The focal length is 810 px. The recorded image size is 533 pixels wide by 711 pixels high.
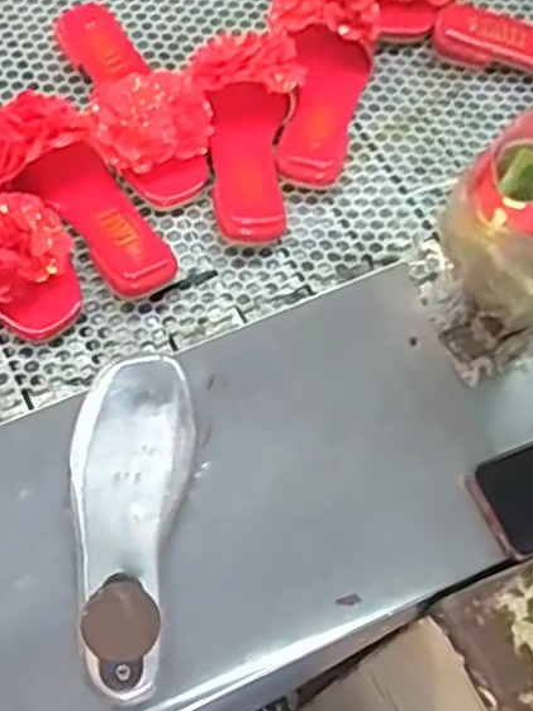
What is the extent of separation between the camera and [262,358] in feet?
2.054

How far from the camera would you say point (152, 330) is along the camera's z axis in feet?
2.259

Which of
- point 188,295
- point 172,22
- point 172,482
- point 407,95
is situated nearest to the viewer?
point 172,482

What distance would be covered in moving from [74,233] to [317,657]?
1.361 ft

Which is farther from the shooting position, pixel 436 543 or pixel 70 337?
pixel 70 337

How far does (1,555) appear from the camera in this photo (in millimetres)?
542

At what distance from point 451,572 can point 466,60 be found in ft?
1.724

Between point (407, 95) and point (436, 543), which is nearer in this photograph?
point (436, 543)

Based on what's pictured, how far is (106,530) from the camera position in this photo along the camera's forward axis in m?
0.549

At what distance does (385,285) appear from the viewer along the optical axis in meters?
0.657

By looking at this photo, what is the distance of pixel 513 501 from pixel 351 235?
0.922ft

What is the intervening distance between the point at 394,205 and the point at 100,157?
26.8 centimetres

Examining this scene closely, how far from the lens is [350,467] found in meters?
0.611

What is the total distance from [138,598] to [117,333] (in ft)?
0.936

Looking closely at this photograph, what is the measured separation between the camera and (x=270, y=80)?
0.757 m

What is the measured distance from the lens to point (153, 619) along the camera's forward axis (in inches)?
17.69

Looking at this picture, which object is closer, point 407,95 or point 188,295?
point 188,295

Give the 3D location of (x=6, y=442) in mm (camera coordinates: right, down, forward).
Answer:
(-187, 62, 564)

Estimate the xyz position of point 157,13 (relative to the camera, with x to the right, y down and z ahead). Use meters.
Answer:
(-0.145, -0.439, 1.117)

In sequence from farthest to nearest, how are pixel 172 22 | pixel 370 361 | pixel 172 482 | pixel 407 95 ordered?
pixel 172 22 > pixel 407 95 > pixel 370 361 > pixel 172 482

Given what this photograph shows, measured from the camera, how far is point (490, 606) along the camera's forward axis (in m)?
0.564

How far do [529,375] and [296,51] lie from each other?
363 mm

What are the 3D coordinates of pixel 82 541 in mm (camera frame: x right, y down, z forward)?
(-129, 131, 549)
